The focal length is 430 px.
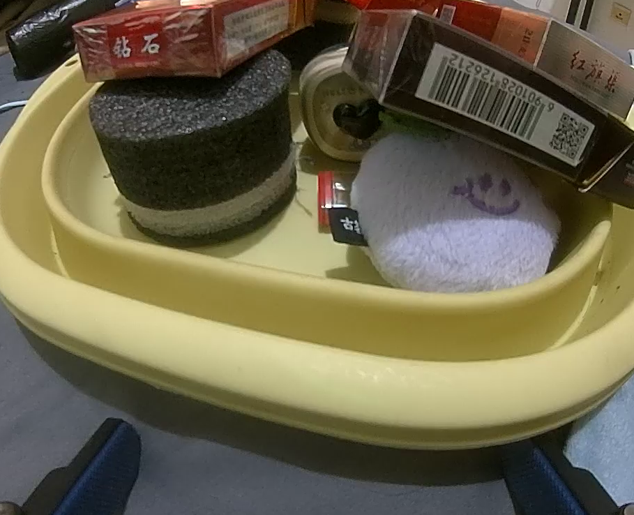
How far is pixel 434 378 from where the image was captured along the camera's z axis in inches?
2.83

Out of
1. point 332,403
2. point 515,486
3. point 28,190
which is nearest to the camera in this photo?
point 332,403

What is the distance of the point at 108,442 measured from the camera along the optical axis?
0.295 feet

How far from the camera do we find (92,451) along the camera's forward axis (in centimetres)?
8.6

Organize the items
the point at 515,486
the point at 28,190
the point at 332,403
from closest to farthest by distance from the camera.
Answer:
the point at 332,403
the point at 515,486
the point at 28,190

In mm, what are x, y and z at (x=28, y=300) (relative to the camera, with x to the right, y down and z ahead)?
(-70, 9, 88)

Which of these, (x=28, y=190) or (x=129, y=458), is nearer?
(x=129, y=458)

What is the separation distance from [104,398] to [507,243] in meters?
0.124

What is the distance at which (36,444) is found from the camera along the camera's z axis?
0.330ft

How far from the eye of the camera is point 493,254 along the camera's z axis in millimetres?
108

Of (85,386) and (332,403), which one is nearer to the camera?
(332,403)

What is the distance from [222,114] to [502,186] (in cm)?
8.0

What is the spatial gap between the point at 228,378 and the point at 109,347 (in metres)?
0.028

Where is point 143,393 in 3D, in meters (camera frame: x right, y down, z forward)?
(-0.051, 0.039, 0.115)

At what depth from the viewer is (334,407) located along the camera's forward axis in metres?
0.072

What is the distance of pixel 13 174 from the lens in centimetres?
12.5

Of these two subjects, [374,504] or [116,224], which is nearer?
[374,504]

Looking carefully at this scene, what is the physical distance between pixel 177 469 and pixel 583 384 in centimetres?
10.3

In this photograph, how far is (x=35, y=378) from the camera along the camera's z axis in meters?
0.114

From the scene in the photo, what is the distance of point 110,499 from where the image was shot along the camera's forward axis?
0.280 ft

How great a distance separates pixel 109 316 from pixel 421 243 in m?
0.078

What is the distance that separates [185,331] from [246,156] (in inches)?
2.42

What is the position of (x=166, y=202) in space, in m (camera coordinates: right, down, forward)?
(-0.045, -0.017, 0.124)
